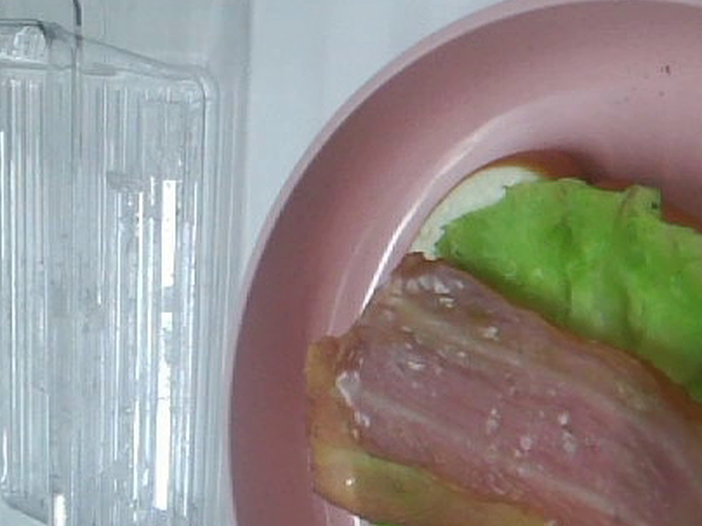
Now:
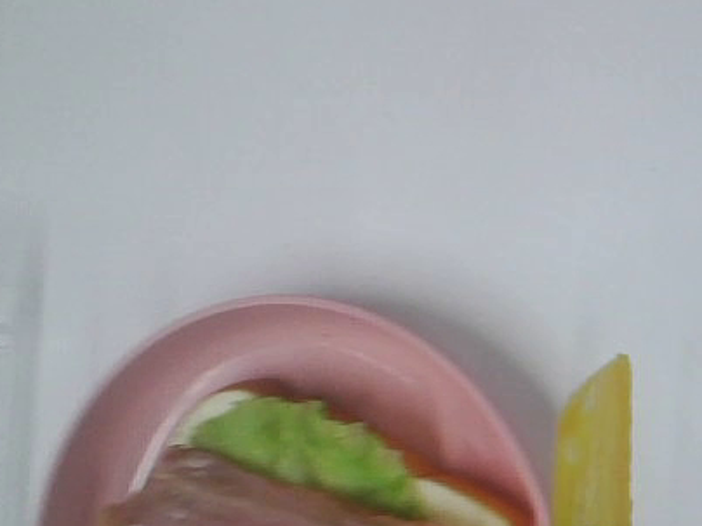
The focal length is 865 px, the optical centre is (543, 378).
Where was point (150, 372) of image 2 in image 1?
[382, 132]
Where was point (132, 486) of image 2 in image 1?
[359, 311]
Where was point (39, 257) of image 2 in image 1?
out of view
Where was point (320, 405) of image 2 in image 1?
[652, 198]
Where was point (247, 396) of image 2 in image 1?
[528, 177]
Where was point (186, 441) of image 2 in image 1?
[432, 248]
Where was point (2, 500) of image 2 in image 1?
[208, 310]
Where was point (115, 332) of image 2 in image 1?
[341, 76]
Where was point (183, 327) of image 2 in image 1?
[431, 52]
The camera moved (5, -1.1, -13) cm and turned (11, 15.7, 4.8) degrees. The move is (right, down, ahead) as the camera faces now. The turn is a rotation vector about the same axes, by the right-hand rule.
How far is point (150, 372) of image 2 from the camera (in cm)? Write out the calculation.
Match in image 1: (382, 132)
Lens distortion: small
With the camera's turn undone = (382, 132) rotated by (-11, -15.7, -4.8) degrees = (112, 315)
Parallax in y = 315 − 372 = -57 px
Pixels from centre = 315 − 378 = -63 px
Depth = (focal length × move down − pixels from centre × move ahead) / parallax = (865 × (-1.1) − (-63) × (-13)) / (-57) = (-951.5 − 819) / (-57) = -1770.5 / (-57) = 31.1 cm
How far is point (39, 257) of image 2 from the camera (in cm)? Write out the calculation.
Match in image 1: out of view, so can't triangulate
Estimated depth ≈ 36.3 cm
